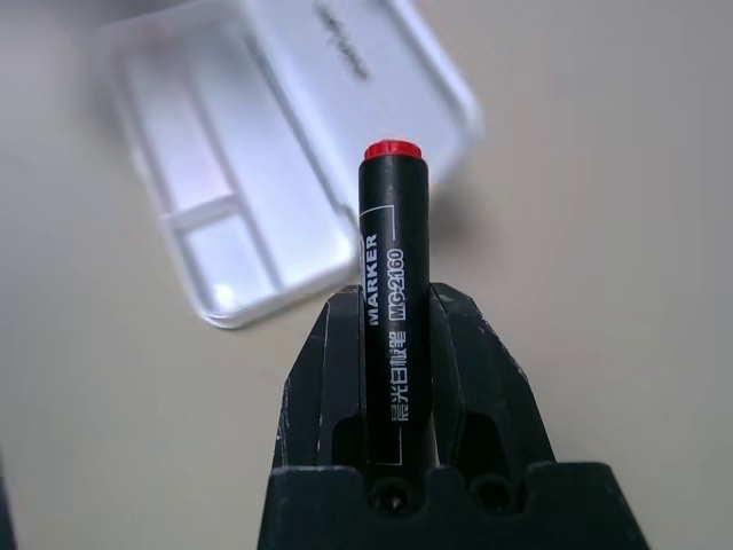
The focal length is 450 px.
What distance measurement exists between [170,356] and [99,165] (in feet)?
0.39

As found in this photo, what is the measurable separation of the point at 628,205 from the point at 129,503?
11.87 inches

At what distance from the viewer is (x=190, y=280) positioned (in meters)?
0.23

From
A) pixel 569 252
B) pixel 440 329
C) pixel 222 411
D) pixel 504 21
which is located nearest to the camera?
pixel 440 329

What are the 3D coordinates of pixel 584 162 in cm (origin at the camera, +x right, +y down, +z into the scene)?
(13.7, -6.8, 27.3)

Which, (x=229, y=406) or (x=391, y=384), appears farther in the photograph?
(x=229, y=406)

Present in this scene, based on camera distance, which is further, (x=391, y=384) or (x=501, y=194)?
(x=501, y=194)

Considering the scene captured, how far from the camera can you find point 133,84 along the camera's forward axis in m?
0.27

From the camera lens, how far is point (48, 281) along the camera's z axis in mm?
225

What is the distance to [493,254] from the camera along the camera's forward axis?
249 mm

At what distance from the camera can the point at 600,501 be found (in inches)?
2.27

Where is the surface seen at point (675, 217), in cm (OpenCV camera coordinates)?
(18.6, -3.4, 26.4)

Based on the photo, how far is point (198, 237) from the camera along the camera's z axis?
0.24 metres

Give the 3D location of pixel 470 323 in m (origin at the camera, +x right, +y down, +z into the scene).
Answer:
(0.024, 0.011, 0.098)

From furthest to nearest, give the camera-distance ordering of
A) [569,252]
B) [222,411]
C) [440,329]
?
[569,252] > [222,411] > [440,329]

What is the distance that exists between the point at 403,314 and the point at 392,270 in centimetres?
1.1

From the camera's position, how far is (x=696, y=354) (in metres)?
0.23

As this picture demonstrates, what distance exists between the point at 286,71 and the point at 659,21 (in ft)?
0.88

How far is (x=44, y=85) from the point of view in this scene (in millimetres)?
265

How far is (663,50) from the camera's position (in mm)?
309

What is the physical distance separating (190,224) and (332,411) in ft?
0.61

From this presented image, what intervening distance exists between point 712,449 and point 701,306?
0.07 metres

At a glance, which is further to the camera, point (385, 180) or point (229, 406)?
point (229, 406)
